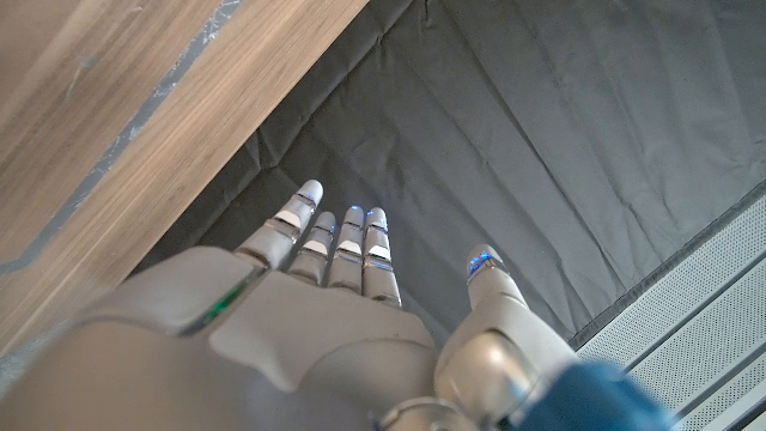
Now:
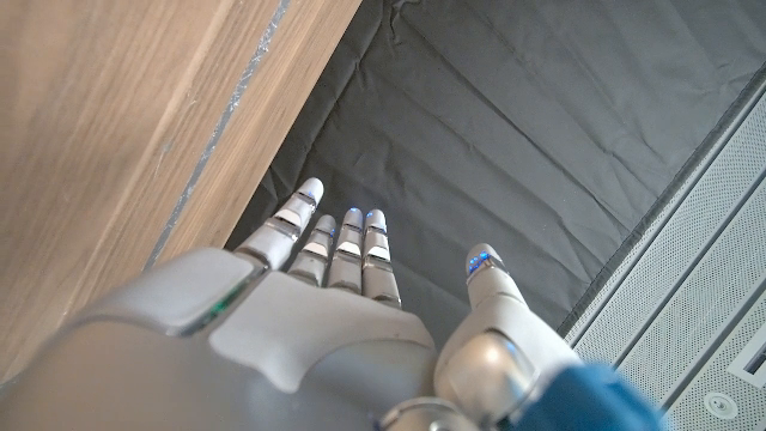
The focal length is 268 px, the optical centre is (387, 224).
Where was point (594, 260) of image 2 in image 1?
[584, 311]
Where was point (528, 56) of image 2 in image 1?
[566, 79]
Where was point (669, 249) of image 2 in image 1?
[651, 311]
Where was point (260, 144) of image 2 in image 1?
[246, 99]
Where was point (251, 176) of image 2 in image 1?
[232, 134]
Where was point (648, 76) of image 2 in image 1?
[684, 133]
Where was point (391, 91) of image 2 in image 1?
[411, 79]
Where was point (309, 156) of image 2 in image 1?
[304, 128]
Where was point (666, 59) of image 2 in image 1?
[706, 120]
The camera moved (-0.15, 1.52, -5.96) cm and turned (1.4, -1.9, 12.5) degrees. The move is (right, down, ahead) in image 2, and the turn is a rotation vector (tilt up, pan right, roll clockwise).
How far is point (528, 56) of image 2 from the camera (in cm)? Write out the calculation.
In image 1: (566, 79)
Lens distortion: small, but non-square pixels can throw off triangulation
Estimated depth: about 56.9 cm
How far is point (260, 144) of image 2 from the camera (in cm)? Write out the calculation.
In image 1: (246, 99)
Lens distortion: small, but non-square pixels can throw off triangulation
Estimated depth: about 43.1 cm
